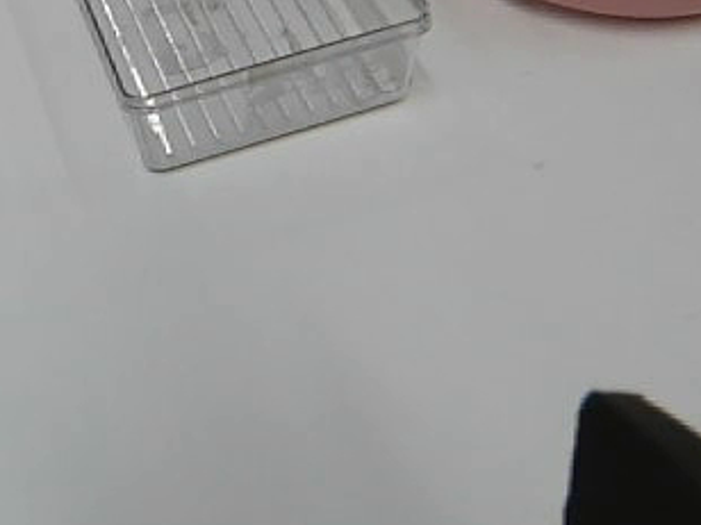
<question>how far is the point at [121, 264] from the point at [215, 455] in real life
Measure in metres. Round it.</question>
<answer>About 0.09 metres apart.</answer>
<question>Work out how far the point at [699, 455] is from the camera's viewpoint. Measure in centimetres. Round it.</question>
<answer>It's roughly 11 centimetres from the lens.</answer>
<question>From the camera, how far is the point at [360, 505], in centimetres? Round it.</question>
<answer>That's 38 centimetres.</answer>
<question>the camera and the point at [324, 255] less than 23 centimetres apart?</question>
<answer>No</answer>
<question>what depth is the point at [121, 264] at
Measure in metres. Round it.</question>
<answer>0.44 metres, roughly.</answer>
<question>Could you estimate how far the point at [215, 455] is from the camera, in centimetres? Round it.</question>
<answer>Looks like 39 centimetres.</answer>
